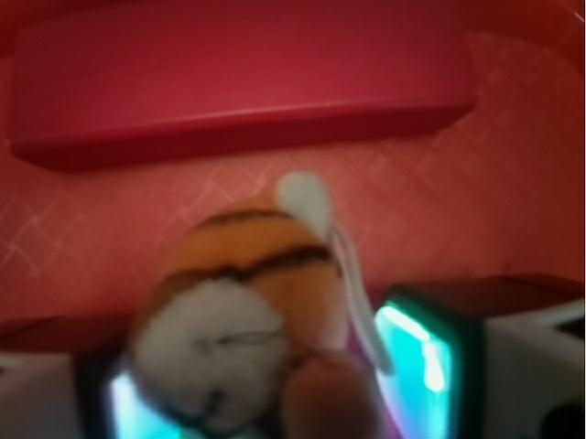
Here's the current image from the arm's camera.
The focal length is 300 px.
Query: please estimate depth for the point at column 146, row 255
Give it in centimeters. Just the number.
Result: 6.8
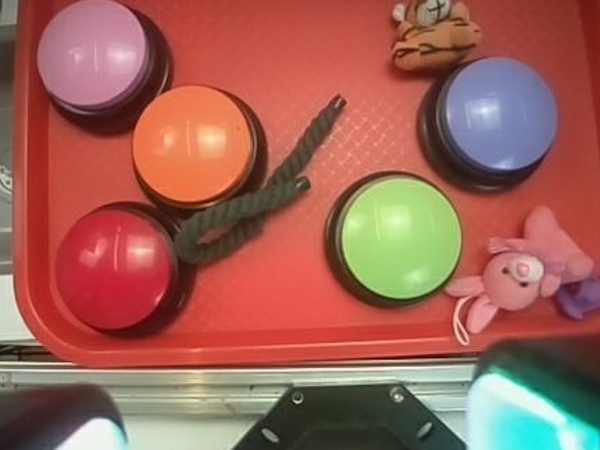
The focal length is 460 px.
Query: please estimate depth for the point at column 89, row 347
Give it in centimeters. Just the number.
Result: 27.4
